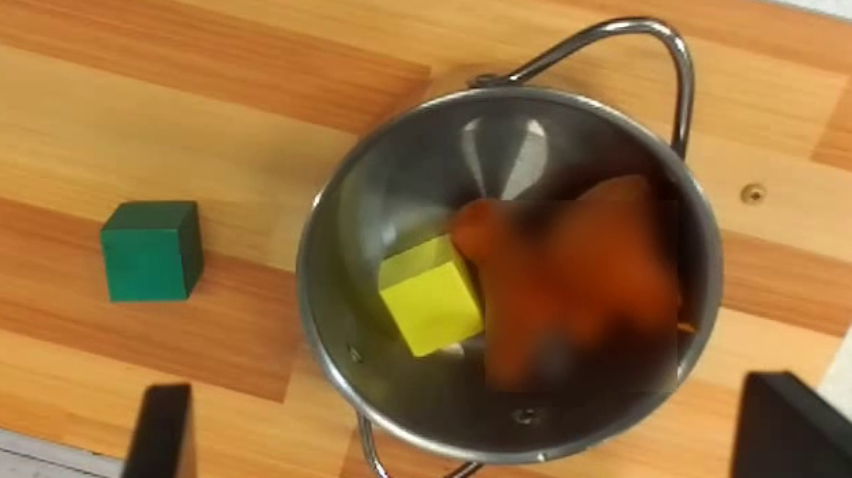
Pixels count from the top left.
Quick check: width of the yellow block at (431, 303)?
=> 3.0 centimetres.
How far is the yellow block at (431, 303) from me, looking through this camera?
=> 34.2 centimetres.
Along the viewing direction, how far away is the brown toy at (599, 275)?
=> 32.3 centimetres.
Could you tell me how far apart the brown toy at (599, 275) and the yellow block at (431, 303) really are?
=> 5.6 centimetres.
